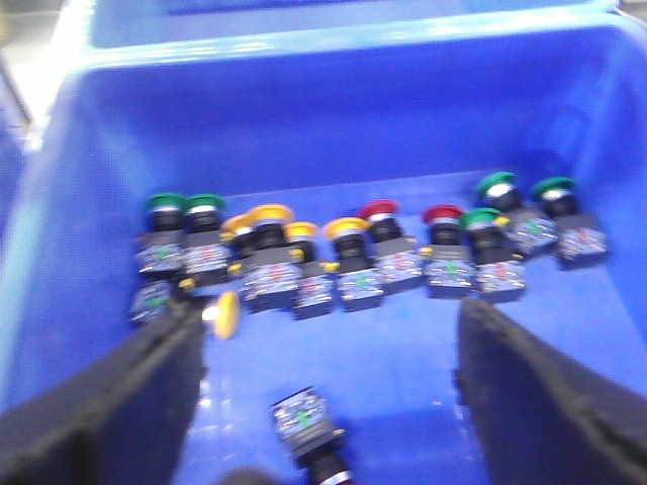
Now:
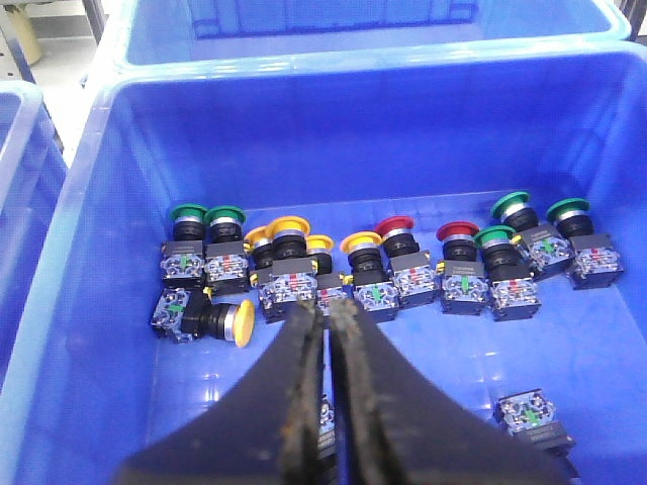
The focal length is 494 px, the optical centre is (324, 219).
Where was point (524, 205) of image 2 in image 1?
[509, 186]
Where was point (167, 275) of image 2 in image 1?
[144, 268]
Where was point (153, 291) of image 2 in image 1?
[130, 284]
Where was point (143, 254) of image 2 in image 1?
[118, 246]
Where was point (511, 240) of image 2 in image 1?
[496, 223]
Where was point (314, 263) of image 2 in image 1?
[298, 251]
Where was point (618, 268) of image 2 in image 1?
[603, 248]
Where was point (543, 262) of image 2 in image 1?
[529, 244]
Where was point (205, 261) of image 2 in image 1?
[184, 252]
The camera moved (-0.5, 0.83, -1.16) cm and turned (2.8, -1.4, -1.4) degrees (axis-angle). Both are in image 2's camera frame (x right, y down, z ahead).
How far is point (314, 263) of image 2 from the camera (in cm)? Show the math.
Match in image 1: (298, 251)
Lens distortion: small
Corrected for the turn = (298, 251) rotated by (-2.8, 1.4, 1.4) degrees = (309, 275)
Disparity in y = 275 − 263 = 12 px
Pixels from centre = 275 − 219 = 56 px
Depth = (focal length × move down − pixels from centre × move ahead) ÷ disparity = (494 × 0.83 − 56 × (-1.16)) ÷ 12 = (410.02 − (-64.96)) ÷ 12 = 474.98 ÷ 12 = 39.6 cm
